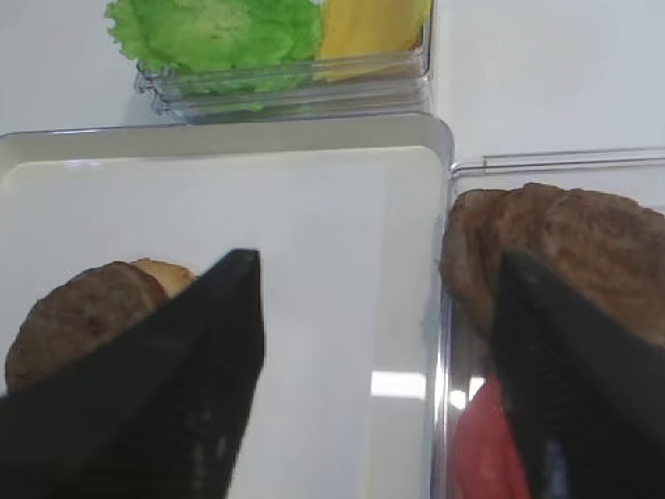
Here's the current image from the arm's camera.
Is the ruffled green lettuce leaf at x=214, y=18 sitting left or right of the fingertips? Left!
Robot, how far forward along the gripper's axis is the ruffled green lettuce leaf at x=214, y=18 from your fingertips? 14.5 in along the approach axis.
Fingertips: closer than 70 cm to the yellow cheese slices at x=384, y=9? yes
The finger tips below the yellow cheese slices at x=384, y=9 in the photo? Yes.
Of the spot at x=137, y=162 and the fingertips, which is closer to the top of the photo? The spot at x=137, y=162 is nearer the top of the photo than the fingertips.
